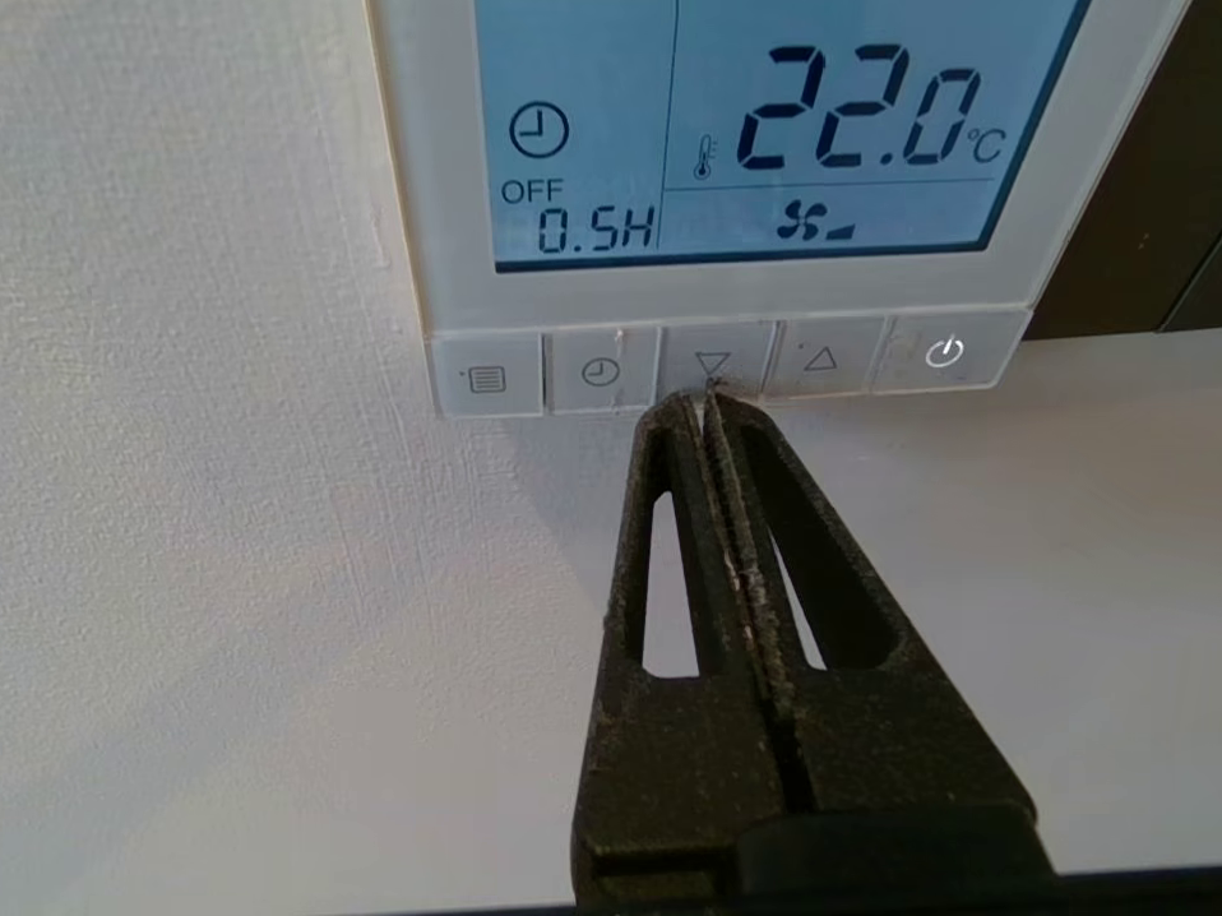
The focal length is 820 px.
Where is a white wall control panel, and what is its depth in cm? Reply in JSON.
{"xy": [427, 189], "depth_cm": 8.9}
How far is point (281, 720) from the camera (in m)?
0.20
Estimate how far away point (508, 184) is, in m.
0.09
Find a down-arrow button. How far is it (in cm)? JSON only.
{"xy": [714, 360], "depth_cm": 11.1}
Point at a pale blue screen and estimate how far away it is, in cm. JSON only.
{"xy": [758, 126], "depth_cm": 8.7}
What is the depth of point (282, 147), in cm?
10.3
